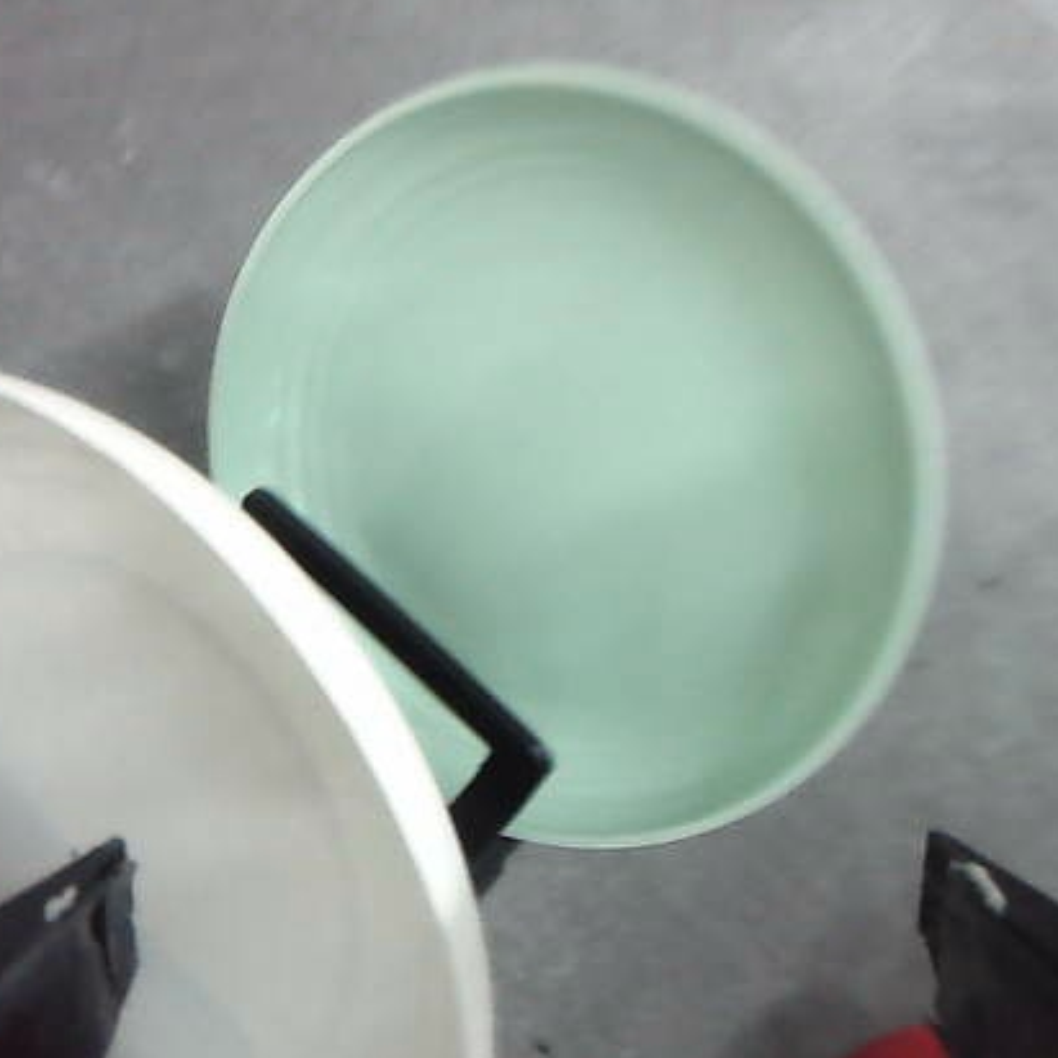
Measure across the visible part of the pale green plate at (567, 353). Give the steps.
Physical span ~ 20.3 cm
Edges: (355, 132), (852, 731)
Span in the image = sqrt((852 - 355)**2 + (731 - 132)**2) = 778 px
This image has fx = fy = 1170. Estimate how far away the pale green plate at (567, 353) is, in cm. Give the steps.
Distance from the camera = focal length * physical span / span in the image = 1170 * 20.3 / 778 = 30.5 cm
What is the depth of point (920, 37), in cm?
64.0
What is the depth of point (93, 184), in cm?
44.2
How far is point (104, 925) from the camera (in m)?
0.114
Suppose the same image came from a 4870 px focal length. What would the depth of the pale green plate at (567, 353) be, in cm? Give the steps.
Distance from the camera = focal length * physical span / span in the image = 4870 * 20.3 / 778 = 127.1 cm
